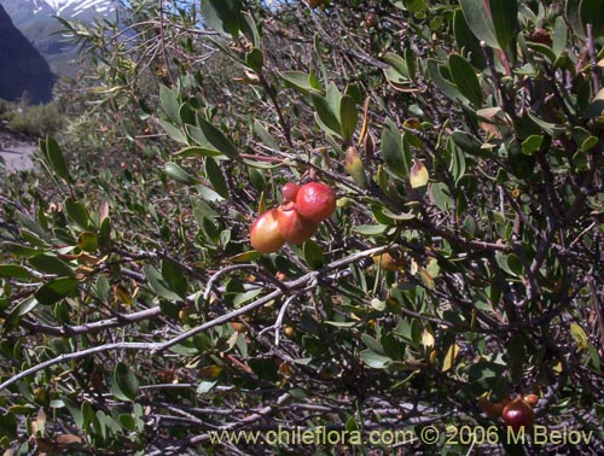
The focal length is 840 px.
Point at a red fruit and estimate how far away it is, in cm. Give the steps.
Position in the image: (266, 233)
Endpoints: (266, 252), (267, 211)
Size in the image = sqrt((267 - 266)^2 + (252 - 211)^2) = 41 px
Physical size ≈ 1.8 cm
Depth = focal length * physical size / size in the image = 840 * 1.8 / 41 = 36.9 cm
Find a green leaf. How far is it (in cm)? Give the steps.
Position in the image: (468, 41)
Endpoints: (456, 10), (482, 69)
Size in the image = sqrt((482 - 456)^2 + (69 - 10)^2) = 64 px
Physical size ≈ 2.9 cm
Depth = focal length * physical size / size in the image = 840 * 2.9 / 64 = 38.1 cm
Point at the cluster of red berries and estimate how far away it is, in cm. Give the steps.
Position in the image: (292, 216)
Endpoints: (253, 246), (331, 188)
Size in the image = sqrt((331 - 253)^2 + (246 - 188)^2) = 97 px
Physical size ≈ 4.3 cm
Depth = focal length * physical size / size in the image = 840 * 4.3 / 97 = 37.2 cm
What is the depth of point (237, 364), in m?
0.544
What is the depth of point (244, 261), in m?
0.422
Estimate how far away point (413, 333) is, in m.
0.471
